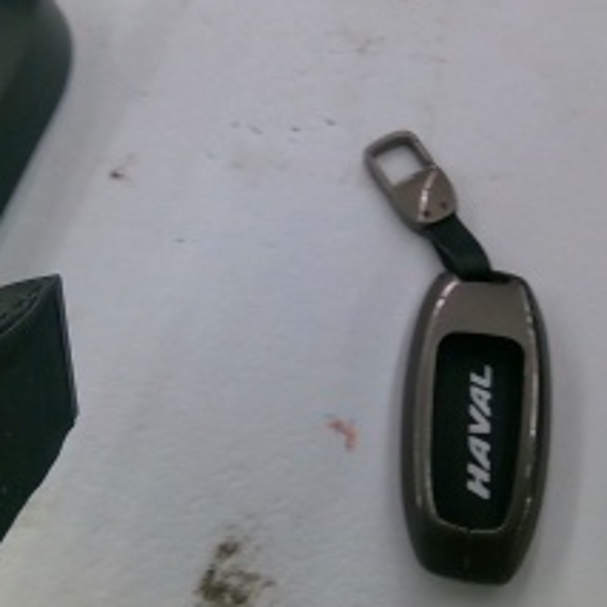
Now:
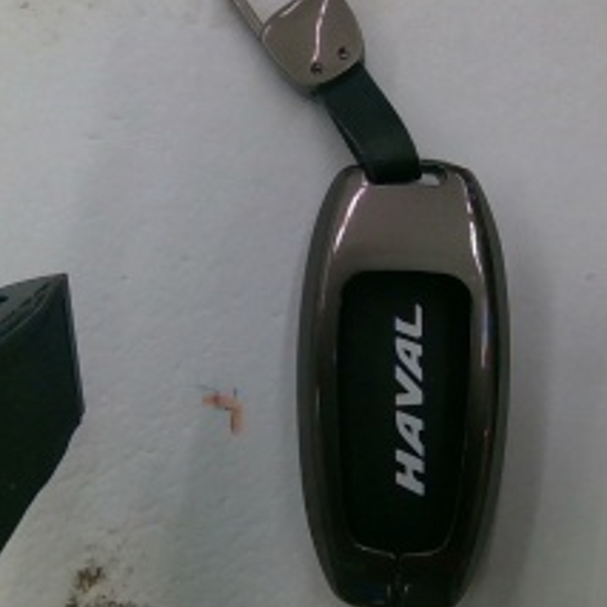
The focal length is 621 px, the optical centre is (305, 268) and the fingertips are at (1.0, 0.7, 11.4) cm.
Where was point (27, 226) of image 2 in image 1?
[218, 297]
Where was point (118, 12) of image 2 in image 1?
[296, 174]
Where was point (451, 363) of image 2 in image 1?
[510, 405]
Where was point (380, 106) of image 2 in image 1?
[467, 238]
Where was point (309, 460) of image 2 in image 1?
[405, 468]
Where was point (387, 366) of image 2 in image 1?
[464, 404]
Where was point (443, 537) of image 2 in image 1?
[503, 520]
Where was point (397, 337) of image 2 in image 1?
[472, 386]
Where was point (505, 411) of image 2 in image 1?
[548, 442]
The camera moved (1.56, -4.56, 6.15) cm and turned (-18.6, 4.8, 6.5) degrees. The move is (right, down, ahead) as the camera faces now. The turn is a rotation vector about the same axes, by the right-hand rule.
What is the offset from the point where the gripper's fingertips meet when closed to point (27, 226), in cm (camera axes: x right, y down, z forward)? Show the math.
In image 1: (218, 297)
Lens distortion: small
Without the rotation = (218, 297) rotated by (18.6, -4.8, -6.5) degrees = (152, 104)
Disparity in x = 152 - 27 = 125 px
Pixels from centre = 152 - 305 = -153 px
Depth = (focal length · move right - pixels from centre · move ahead) / disparity = (621 · 1.56 - (-153) · 6.15) / 125 = (968.76 - (-940.95)) / 125 = 1909.71 / 125 = 15.3 cm
Right of the camera = (x - centre x) · depth / focal length = (27 - 305) · 15.3 / 621 = -6.8 cm
Down from the camera = (y - centre y) · depth / focal length = (226 - 268) · 15.3 / 621 = -1.0 cm
Offset = (right, down, depth) - fingertips = (-6.8, -1.0, 15.3) - (1.0, 0.7, 11.4) = (-7.8, -1.7, 3.9) cm
Between the fingers? no
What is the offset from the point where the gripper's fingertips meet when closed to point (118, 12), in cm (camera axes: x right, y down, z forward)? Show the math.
In image 1: (296, 174)
Lens distortion: small
Without the rotation = (296, 174) rotated by (18.6, -4.8, -6.5) degrees = (215, -47)
Disparity in x = 215 - 118 = 97 px
Pixels from centre = 215 - 305 = -90 px
Depth = (focal length · move right - pixels from centre · move ahead) / disparity = (621 · 1.56 - (-90) · 6.15) / 97 = (968.76 - (-553.5)) / 97 = 1522.26 / 97 = 15.7 cm
Right of the camera = (x - centre x) · depth / focal length = (118 - 305) · 15.7 / 621 = -4.7 cm
Down from the camera = (y - centre y) · depth / focal length = (12 - 268) · 15.7 / 621 = -6.5 cm
Offset = (right, down, depth) - fingertips = (-4.7, -6.5, 15.7) - (1.0, 0.7, 11.4) = (-5.7, -7.2, 4.3) cm
Between the fingers? no
